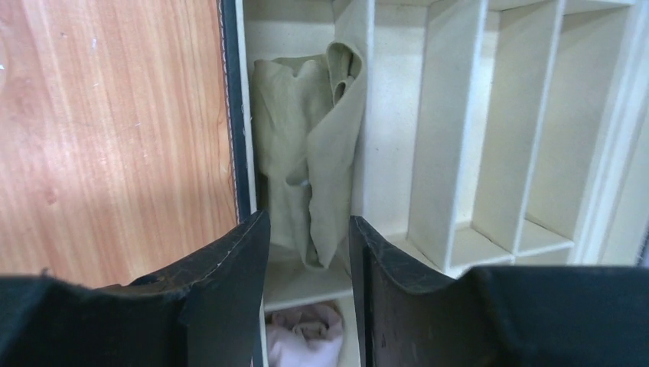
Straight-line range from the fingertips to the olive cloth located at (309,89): 6.0 centimetres.
